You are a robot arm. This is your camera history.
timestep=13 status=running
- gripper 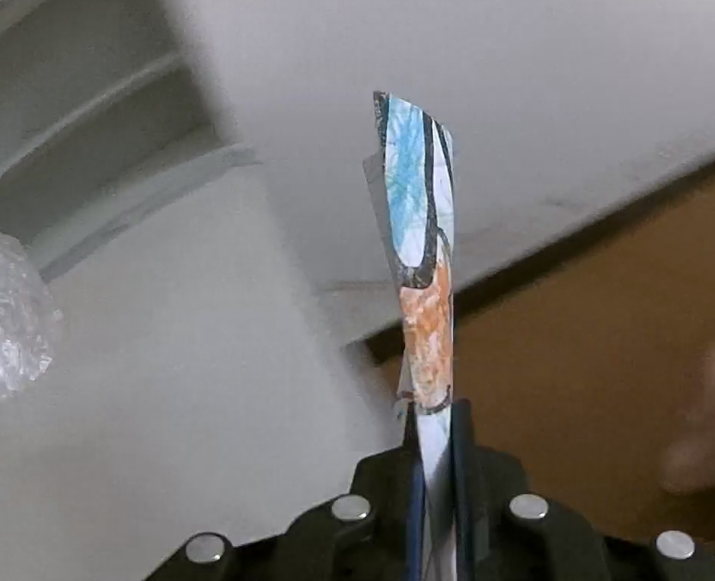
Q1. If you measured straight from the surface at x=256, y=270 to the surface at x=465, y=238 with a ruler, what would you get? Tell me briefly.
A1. About 68.4cm apart.

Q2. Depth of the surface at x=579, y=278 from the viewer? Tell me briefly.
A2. Maybe 101.2cm.

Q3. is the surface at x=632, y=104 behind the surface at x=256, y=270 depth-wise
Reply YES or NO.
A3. YES.

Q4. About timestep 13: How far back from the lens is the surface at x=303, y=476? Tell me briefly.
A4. Close to 18.9cm.

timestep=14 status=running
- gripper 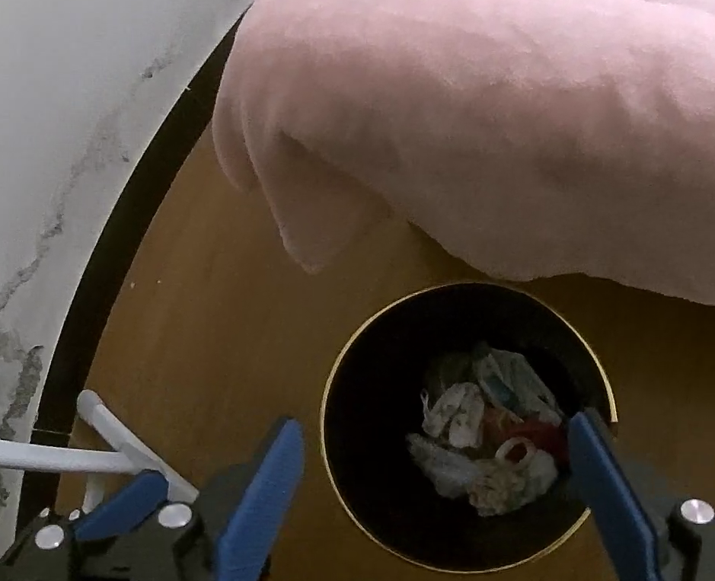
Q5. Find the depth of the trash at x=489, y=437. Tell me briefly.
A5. Somewhere near 48.6cm.

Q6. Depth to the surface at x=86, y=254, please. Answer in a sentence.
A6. The surface at x=86, y=254 sits about 83.1cm away.

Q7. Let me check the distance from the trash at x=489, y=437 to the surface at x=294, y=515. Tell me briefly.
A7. ~32.5cm

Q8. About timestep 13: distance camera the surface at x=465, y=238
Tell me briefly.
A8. About 92.2cm.

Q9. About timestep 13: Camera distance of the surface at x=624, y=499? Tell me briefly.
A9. 64.4cm from the camera.

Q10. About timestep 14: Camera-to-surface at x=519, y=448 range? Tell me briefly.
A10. 46.9cm.

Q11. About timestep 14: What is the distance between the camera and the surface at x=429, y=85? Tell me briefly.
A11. Close to 23.1cm.

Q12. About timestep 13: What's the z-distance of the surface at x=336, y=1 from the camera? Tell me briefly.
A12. Looks like 59.6cm.

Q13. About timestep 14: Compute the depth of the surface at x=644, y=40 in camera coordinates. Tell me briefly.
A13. About 18.5cm from the camera.

